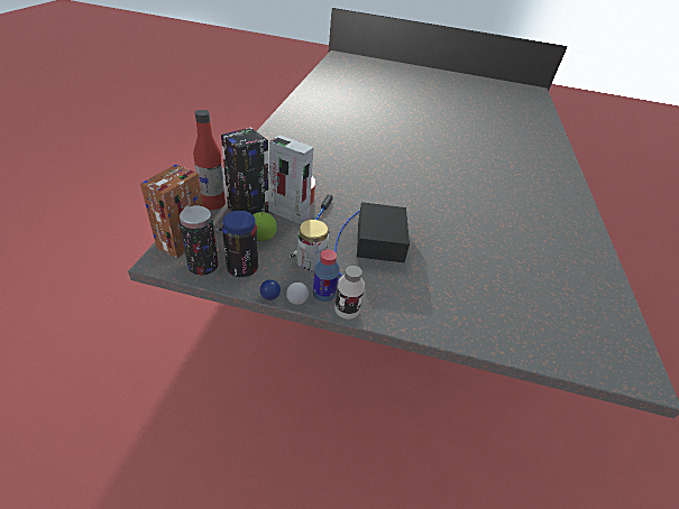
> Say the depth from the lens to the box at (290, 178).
93 cm
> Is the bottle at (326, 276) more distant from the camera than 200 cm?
no
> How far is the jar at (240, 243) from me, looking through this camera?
78 cm
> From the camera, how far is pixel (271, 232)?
91 cm
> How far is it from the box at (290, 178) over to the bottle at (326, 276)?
28 cm
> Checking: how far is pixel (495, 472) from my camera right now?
140 cm
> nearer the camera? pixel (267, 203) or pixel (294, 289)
pixel (294, 289)
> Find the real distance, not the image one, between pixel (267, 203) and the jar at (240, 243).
24 cm
